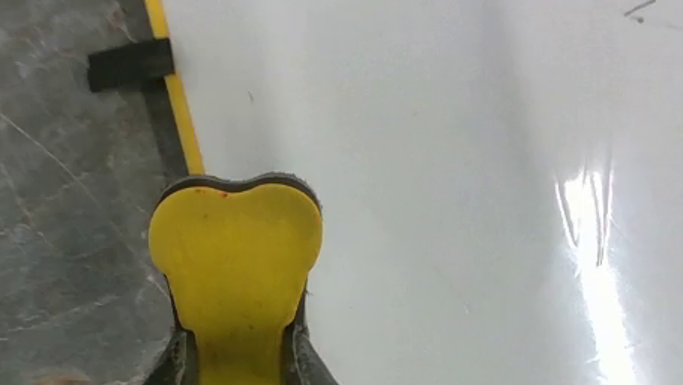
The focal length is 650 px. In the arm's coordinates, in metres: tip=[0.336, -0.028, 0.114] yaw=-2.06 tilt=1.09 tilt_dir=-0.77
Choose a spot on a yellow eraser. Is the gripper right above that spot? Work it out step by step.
Yellow eraser: at (234, 242)
Where the gripper would land: (243, 347)
Error right in the picture: about -0.009 m
Error up in the picture: about 0.021 m
Picture right, in the arm's axes = (cos(yaw), sin(yaw)) = (cos(-2.06), sin(-2.06)) = (-0.470, -0.883)
Picture up, in the arm's axes = (-sin(yaw), cos(yaw)) = (0.883, -0.470)
Move = error right * picture right + error up * picture up = -0.009 * (-0.470, -0.883) + 0.021 * (0.883, -0.470) = (0.023, -0.002) m
Goal = tip + move = (0.336, -0.028) + (0.023, -0.002) = (0.359, -0.030) m
Distance to move = sqrt(0.023^2 + (-0.002)^2) = 0.023 m
Lined up (within 0.02 m)? 0.023 >= 0.02, so no
